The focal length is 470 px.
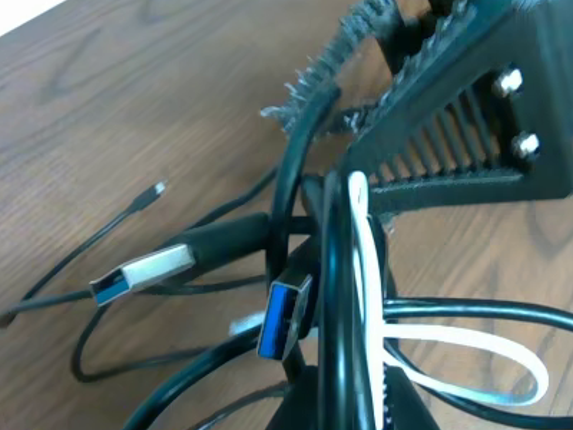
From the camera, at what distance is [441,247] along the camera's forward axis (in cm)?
36.7

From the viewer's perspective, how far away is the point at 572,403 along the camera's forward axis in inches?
11.58

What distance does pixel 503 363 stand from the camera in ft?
1.030

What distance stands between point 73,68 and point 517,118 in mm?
470

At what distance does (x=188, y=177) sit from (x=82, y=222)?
3.50 inches

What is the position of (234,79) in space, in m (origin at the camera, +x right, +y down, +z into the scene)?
(-0.050, -0.135, 0.480)

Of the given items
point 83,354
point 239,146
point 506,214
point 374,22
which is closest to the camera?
point 374,22

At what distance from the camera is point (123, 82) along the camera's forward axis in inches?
18.93

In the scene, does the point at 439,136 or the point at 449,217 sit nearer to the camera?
the point at 439,136

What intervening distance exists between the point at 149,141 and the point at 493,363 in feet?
1.122

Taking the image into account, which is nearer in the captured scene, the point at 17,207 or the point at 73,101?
the point at 17,207

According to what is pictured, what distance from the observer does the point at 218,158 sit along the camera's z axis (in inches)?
16.75

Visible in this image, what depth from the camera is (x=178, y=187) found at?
16.10 inches

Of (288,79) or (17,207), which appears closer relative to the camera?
(17,207)

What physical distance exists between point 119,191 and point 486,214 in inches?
12.21

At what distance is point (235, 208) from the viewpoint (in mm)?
395

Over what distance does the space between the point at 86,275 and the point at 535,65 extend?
0.339 meters

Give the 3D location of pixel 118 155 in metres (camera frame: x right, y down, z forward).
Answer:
(-0.144, -0.051, 0.431)

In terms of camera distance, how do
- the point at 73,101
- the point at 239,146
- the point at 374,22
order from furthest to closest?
the point at 73,101
the point at 239,146
the point at 374,22

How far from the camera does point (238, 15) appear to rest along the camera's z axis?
53.6 centimetres

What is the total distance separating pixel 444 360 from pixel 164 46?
1.357 feet

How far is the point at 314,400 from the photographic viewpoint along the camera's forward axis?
0.076 metres

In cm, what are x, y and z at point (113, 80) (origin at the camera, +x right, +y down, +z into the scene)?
(-16.5, -13.0, 48.2)
